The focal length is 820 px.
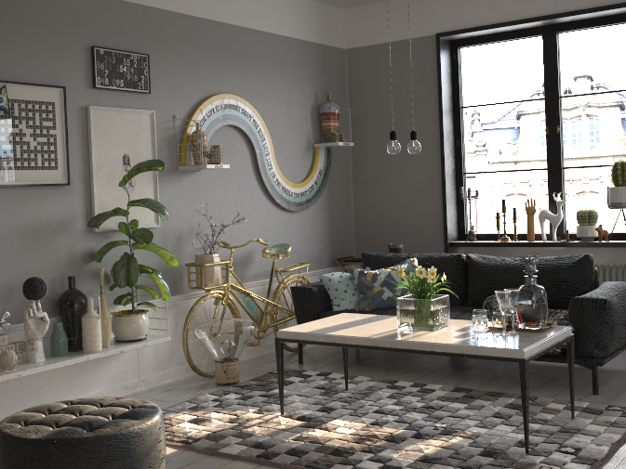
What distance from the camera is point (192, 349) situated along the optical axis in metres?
5.96

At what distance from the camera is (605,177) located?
1443 inches

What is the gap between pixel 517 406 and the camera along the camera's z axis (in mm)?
4756

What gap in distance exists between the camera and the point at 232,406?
496 cm

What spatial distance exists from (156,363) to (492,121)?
35.6m

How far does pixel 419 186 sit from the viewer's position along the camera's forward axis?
7391 mm

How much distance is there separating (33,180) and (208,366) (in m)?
2.03

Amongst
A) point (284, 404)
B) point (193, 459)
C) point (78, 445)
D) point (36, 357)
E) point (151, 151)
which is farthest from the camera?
point (151, 151)

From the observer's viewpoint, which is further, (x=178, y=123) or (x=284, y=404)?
(x=178, y=123)

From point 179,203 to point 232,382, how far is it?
51.7 inches

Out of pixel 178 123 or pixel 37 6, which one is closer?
pixel 37 6

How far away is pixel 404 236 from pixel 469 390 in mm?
2562

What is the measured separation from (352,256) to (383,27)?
6.98ft

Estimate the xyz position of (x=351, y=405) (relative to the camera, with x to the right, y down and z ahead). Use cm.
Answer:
(22, 101, 490)

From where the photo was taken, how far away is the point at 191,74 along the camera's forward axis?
235 inches

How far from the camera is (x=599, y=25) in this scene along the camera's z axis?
662 cm

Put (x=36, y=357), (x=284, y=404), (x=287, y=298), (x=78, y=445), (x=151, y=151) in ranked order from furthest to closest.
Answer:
(x=287, y=298)
(x=151, y=151)
(x=284, y=404)
(x=36, y=357)
(x=78, y=445)

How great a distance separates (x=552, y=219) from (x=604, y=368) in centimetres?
151

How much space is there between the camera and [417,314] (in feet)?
14.7

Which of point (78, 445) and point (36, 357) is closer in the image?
point (78, 445)

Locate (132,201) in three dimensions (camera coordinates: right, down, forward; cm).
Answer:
(-115, -21, 519)

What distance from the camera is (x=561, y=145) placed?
22.5 feet

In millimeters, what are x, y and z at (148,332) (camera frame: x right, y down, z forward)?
(-1123, 671, 5595)
